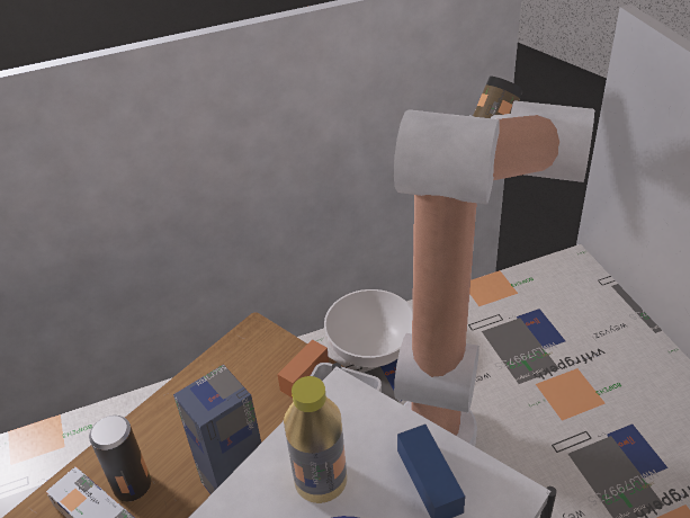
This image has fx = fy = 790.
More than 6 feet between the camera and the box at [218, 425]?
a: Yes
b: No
b
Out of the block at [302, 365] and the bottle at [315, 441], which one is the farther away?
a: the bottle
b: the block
b
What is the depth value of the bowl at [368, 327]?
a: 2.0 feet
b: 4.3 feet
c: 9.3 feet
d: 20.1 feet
b
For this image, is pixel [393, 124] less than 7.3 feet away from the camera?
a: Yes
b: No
a
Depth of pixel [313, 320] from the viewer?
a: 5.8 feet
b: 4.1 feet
a
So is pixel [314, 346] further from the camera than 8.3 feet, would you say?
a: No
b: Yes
a
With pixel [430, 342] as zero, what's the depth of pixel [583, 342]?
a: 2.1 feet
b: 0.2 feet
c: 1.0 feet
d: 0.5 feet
c
